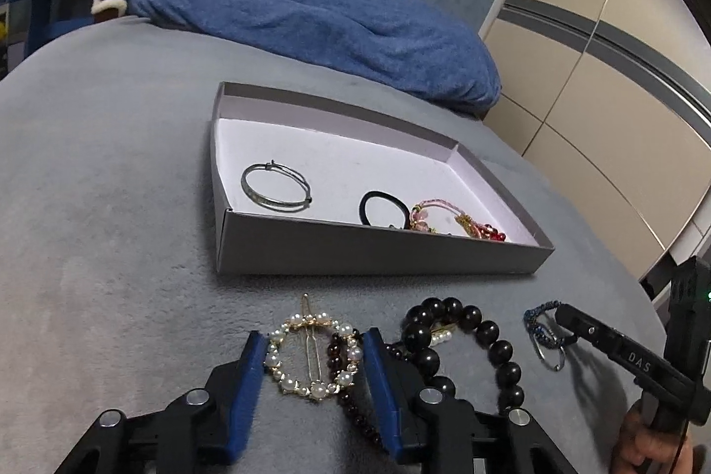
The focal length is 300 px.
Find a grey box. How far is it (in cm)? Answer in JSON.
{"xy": [259, 243], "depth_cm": 12.2}
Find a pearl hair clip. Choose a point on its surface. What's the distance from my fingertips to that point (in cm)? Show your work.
Where the fingertips would meet: at (315, 344), depth ≈ 13.1 cm
Pearl hair clip: at (320, 390), depth ≈ 11.1 cm
Ahead = object depth - fingertip depth = 11.1 - 13.1 = -2.0 cm
Right of the fingertips ≈ 0.2 cm
Down from the fingertips ≈ 1.4 cm
Straight-line distance = √(ahead² + right² + down²) = √((-2.0)² + 0.2² + 1.4²) = 2.4 cm
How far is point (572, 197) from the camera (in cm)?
101.5
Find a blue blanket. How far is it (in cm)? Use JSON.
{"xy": [399, 42], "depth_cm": 79.2}
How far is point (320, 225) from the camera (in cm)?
12.2
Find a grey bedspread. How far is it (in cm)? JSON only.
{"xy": [73, 294], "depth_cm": 10.0}
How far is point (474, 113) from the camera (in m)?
0.91
